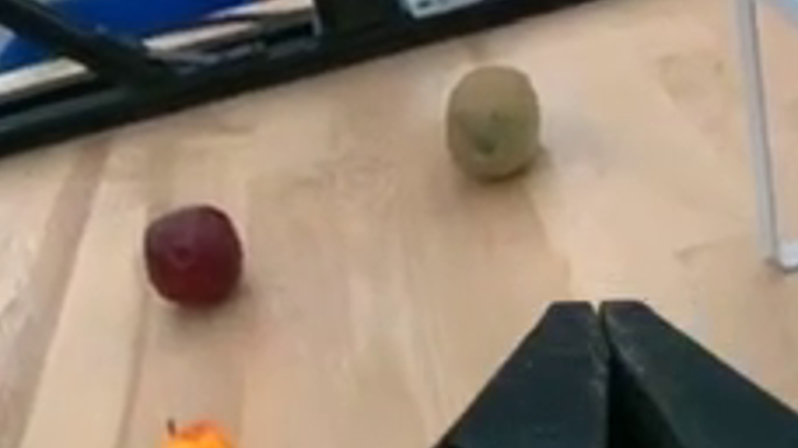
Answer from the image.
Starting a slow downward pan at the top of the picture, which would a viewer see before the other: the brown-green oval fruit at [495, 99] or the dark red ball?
the brown-green oval fruit
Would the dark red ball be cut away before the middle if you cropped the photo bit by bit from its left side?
yes
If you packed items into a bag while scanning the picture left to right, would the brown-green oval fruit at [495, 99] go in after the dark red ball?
yes
